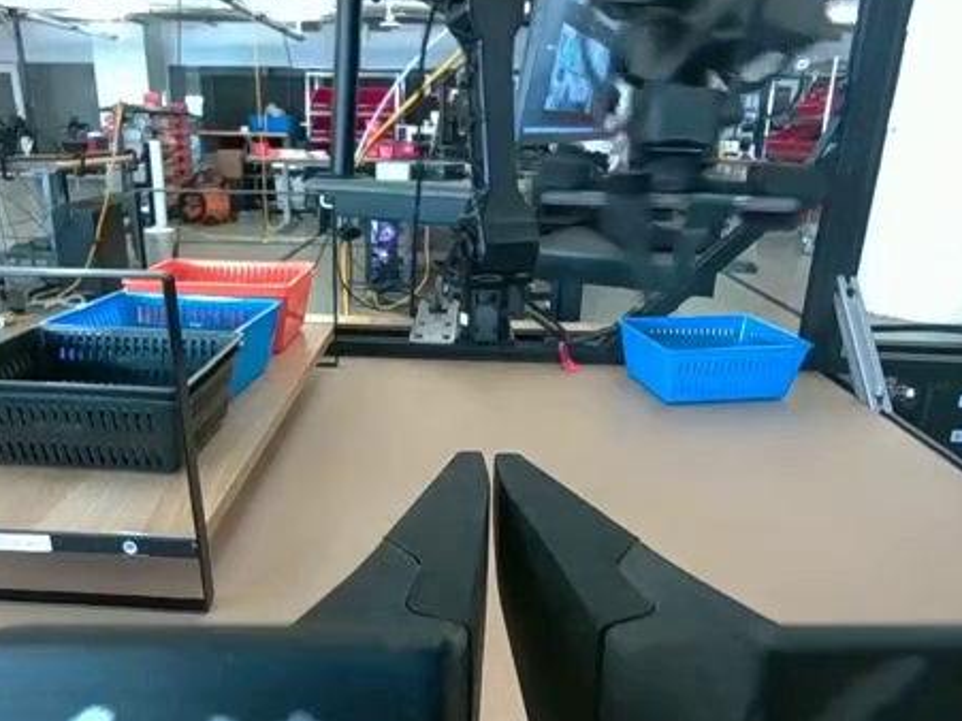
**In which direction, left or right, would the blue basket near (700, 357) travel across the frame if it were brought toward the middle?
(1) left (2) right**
(1)

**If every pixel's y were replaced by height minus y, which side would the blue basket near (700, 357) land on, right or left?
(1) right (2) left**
(1)

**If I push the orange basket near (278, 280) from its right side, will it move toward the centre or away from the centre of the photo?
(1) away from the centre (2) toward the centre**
(1)

